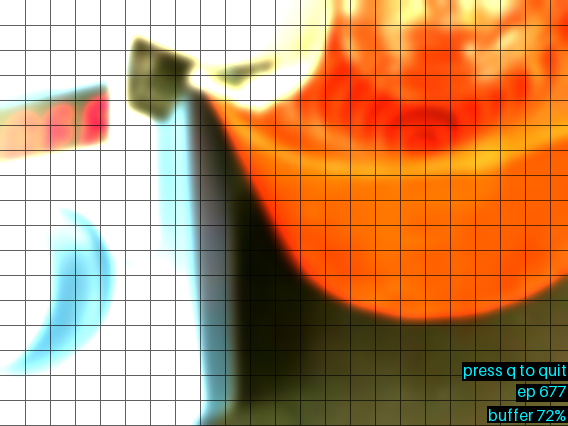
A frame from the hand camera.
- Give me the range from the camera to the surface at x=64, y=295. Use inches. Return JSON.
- {"estimate_in": 4.0}
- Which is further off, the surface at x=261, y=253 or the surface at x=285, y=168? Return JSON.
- {"estimate": "surface at x=261, y=253"}
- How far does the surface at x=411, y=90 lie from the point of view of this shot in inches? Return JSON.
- {"estimate_in": 4.7}
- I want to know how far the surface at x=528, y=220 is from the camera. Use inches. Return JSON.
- {"estimate_in": 4.0}
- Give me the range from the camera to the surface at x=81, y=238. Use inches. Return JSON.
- {"estimate_in": 4.3}
